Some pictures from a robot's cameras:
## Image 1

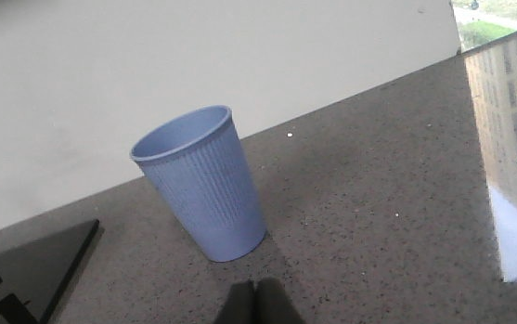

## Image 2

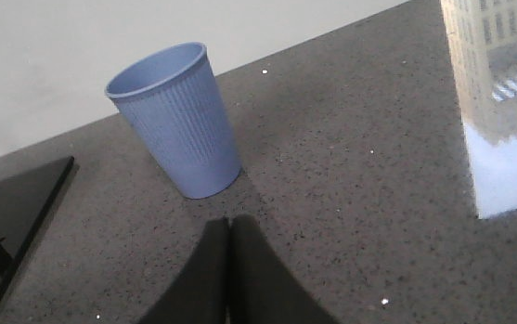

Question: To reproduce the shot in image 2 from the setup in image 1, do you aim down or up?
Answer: Down.

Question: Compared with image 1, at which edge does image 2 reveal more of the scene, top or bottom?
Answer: Bottom.

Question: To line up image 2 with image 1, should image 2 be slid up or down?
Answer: Down.

